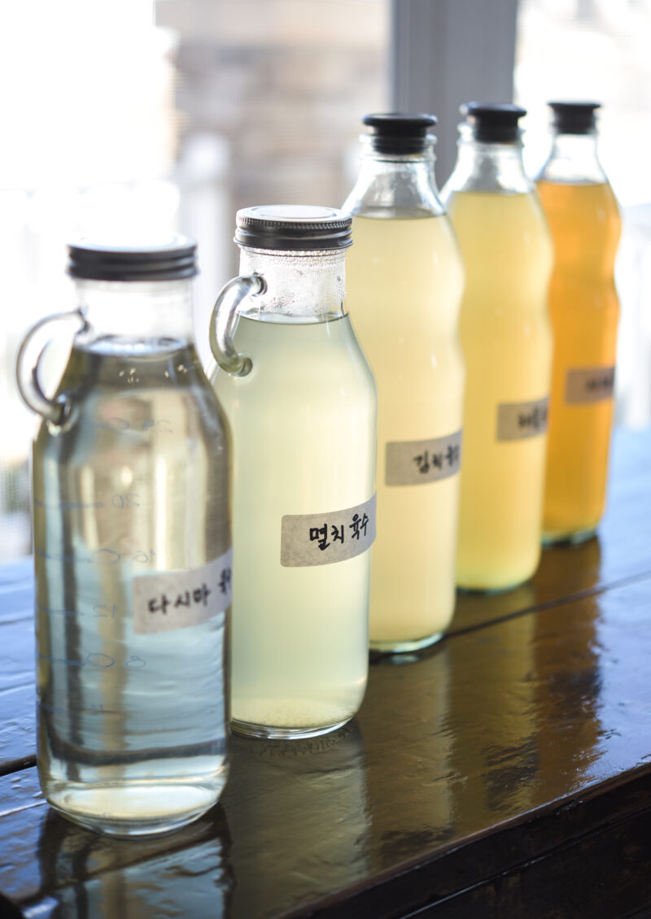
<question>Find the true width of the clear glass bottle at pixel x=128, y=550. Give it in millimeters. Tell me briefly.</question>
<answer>83 millimetres wide.</answer>
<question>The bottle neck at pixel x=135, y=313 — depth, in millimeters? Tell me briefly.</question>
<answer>Around 719 millimetres.</answer>
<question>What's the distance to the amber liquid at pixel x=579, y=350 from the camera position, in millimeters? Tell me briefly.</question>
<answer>1072 millimetres or so.</answer>
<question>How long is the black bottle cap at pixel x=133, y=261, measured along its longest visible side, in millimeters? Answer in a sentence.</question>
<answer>That's around 52 millimetres.</answer>
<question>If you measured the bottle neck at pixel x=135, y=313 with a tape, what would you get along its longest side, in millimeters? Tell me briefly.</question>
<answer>Around 46 millimetres, longest side.</answer>
